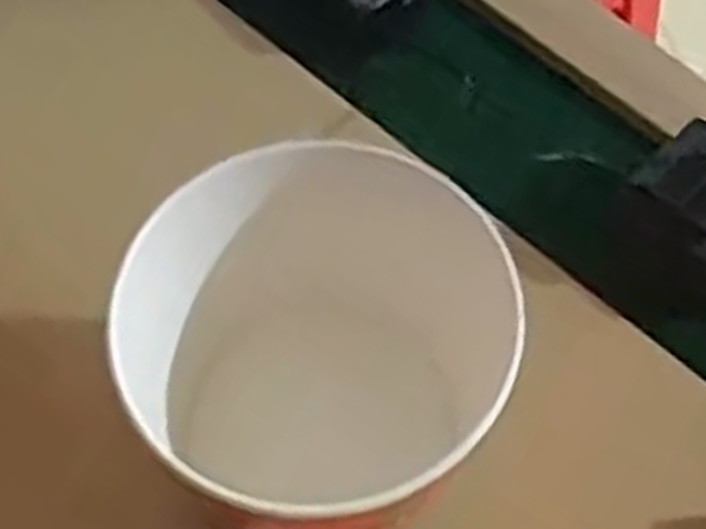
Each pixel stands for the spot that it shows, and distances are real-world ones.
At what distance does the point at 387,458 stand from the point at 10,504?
196 mm

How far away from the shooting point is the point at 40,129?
69.3 centimetres

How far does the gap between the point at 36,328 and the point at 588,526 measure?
0.970 ft

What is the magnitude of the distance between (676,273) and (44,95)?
1.177 ft

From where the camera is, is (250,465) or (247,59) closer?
(250,465)

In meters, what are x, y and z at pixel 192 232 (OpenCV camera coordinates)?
(-0.065, -0.013, 0.512)

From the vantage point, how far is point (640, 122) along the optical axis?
717mm

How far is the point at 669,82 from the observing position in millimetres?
718

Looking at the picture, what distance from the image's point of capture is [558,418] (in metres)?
0.635

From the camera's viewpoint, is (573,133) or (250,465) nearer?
(250,465)

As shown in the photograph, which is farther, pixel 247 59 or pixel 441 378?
pixel 247 59

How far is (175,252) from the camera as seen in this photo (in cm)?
50.8

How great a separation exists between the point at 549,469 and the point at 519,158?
17.7 cm

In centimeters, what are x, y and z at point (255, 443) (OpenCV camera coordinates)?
(-4.8, 8.7, 61.4)

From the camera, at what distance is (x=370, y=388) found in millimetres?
632

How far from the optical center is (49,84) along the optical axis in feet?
2.324

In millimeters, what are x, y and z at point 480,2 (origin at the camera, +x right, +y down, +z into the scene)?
(77, -158, 755)

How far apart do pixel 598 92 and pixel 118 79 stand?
0.277 metres

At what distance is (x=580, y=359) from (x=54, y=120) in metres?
0.315

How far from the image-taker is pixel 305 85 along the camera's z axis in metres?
0.727

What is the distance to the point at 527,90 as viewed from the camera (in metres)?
0.728
